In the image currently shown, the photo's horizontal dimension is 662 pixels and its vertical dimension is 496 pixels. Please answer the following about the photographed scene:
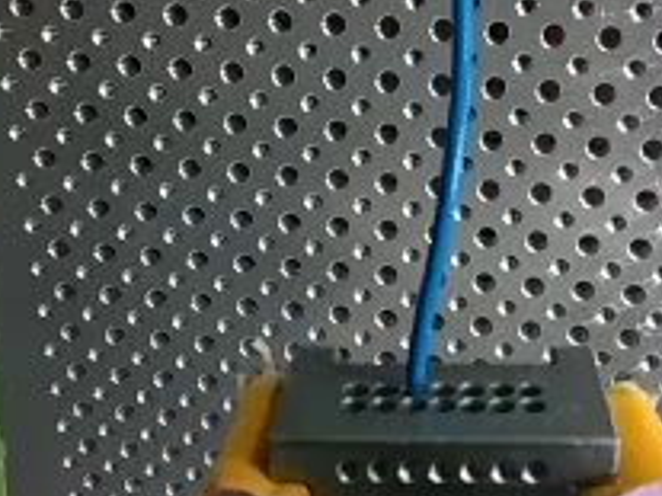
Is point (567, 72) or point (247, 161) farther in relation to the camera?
point (247, 161)

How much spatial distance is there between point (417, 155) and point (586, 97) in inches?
2.67

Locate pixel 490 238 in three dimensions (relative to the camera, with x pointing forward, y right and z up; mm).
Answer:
(385, 65, 4)

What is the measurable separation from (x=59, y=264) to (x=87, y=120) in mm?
68

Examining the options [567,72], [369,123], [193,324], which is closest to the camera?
[567,72]

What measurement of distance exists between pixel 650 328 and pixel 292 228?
0.151m

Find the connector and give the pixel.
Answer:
[446,436]

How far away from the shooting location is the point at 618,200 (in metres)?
0.360

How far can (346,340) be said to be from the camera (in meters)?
0.411

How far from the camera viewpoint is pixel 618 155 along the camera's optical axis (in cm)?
35.3

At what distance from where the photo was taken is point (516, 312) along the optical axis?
38.8cm

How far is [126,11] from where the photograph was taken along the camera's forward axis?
1.239 ft

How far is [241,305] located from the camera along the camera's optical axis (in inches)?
16.36

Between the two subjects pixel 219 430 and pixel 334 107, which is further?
pixel 219 430

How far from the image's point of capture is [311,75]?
36.8 cm

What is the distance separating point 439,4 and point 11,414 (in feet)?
0.907

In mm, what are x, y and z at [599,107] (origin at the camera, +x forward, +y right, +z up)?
(347, 99, 52)

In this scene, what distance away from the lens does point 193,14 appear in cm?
36.9
